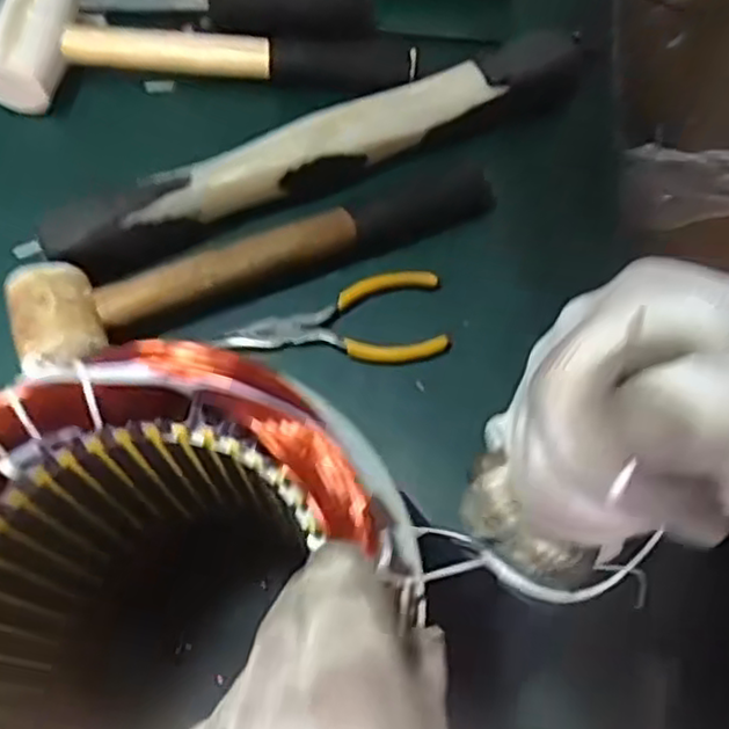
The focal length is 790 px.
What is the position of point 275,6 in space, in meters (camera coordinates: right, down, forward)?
(-0.057, -0.228, 0.499)

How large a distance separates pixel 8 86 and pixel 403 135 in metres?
0.243

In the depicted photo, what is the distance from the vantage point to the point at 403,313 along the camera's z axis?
1.393 ft

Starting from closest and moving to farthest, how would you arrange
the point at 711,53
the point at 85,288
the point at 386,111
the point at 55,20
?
the point at 85,288, the point at 386,111, the point at 55,20, the point at 711,53

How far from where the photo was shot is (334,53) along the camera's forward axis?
485 mm

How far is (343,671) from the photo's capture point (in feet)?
0.531

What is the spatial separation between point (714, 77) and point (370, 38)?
84.9cm

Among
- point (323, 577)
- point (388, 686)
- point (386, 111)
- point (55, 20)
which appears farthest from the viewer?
point (55, 20)

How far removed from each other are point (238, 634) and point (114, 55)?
0.359 meters

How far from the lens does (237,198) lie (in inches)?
17.13

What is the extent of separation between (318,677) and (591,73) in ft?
1.378

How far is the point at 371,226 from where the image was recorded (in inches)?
17.32

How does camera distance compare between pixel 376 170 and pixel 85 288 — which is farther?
pixel 376 170

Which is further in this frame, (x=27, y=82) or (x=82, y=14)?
(x=82, y=14)

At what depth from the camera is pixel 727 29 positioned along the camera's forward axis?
107.3 cm

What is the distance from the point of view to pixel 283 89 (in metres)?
0.487

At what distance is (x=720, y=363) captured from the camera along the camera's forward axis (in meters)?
0.184

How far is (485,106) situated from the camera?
45.4 centimetres

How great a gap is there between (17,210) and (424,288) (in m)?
0.252

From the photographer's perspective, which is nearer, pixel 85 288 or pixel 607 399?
pixel 607 399

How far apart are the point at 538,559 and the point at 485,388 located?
0.185 metres

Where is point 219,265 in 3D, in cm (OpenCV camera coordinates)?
(-7.5, -5.1, 41.0)

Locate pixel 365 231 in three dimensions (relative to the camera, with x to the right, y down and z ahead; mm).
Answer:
(1, -74, 441)
